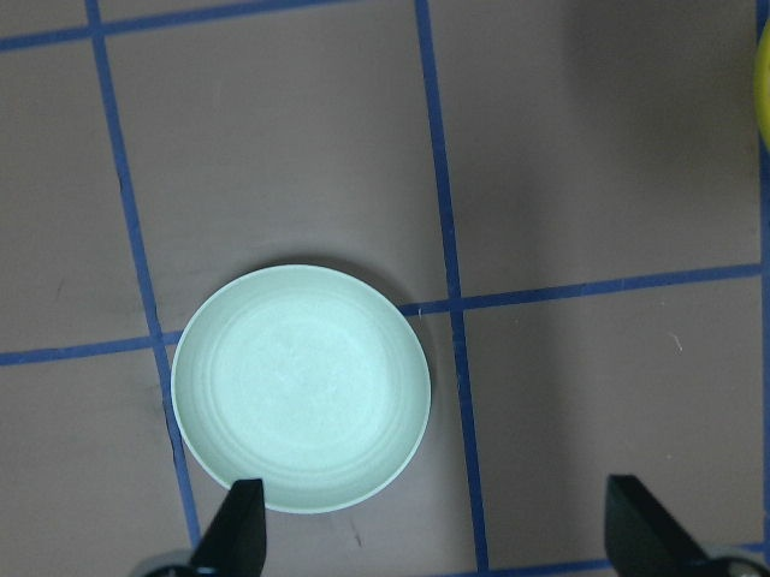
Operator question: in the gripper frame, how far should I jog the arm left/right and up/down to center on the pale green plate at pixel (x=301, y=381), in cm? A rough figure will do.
left 8 cm; down 5 cm
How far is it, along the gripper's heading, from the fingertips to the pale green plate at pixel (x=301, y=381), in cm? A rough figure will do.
approximately 29 cm
